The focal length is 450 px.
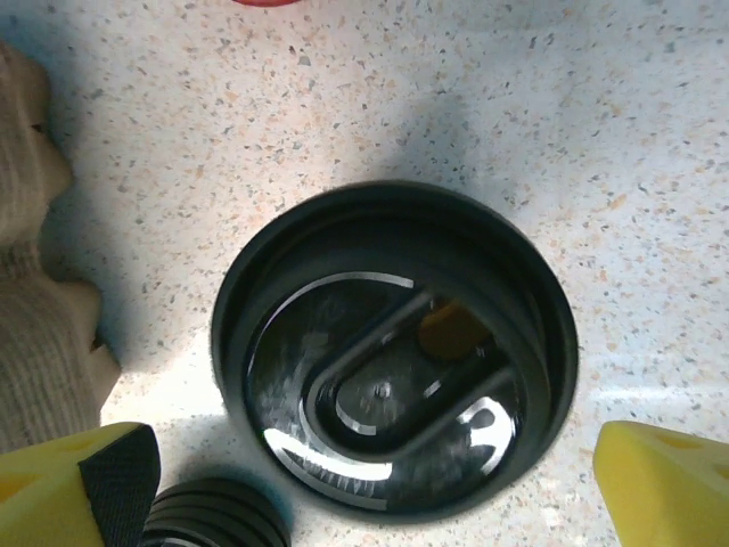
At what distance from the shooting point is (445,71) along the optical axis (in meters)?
0.186

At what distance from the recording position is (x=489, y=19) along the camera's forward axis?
17.8 cm

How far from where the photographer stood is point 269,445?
0.337 feet

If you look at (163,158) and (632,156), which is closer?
(632,156)

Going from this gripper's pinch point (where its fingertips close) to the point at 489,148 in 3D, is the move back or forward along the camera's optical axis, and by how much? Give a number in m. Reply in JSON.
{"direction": "forward", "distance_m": 0.099}

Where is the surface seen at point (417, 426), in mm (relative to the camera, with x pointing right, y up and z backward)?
(11, -32, -97)

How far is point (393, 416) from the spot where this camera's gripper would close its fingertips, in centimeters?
0.8

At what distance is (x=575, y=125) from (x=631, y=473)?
15.0cm

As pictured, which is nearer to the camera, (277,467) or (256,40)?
(277,467)

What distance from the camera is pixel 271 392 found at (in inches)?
3.90

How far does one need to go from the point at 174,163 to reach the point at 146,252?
0.050m

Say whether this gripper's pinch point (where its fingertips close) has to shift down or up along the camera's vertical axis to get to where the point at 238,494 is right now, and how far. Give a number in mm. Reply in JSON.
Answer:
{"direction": "down", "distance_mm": 88}

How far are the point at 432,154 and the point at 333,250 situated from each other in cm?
12.3

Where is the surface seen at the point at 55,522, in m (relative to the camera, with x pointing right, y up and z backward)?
(-0.046, -0.036, -0.065)

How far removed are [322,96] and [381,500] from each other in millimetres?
162

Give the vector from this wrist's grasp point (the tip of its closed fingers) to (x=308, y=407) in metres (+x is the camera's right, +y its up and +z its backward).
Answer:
(-0.014, 0.006, -0.005)

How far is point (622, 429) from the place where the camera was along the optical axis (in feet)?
0.275

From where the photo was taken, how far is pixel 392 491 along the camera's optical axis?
0.103 meters

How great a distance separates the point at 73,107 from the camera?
211mm

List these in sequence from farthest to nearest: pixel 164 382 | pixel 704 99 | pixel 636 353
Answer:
pixel 164 382 → pixel 636 353 → pixel 704 99

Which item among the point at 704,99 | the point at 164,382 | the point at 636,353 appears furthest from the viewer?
the point at 164,382

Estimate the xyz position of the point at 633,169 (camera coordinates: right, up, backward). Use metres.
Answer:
(0.113, 0.046, -0.187)

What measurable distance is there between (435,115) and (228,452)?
21.7cm

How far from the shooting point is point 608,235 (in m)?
0.196

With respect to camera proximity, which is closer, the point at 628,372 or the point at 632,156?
the point at 632,156

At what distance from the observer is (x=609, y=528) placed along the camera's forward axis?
24.2cm

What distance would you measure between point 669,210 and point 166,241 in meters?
0.235
